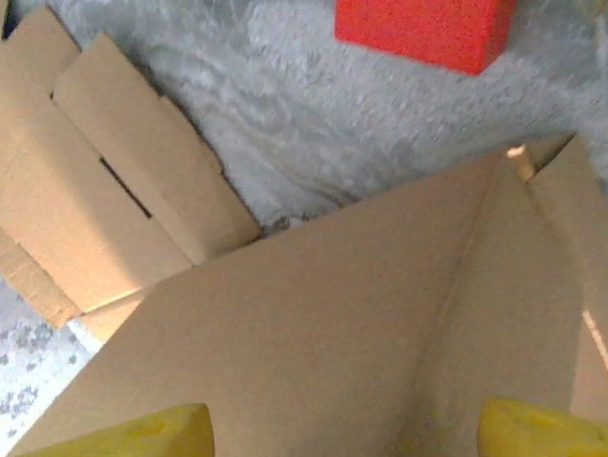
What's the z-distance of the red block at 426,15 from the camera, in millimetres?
Roughly 166 mm.
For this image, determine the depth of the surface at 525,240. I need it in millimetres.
Around 144 mm.
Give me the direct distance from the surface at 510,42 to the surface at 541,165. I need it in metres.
It's about 0.055 m.
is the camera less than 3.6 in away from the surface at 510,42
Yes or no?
no
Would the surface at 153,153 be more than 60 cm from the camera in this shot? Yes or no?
no
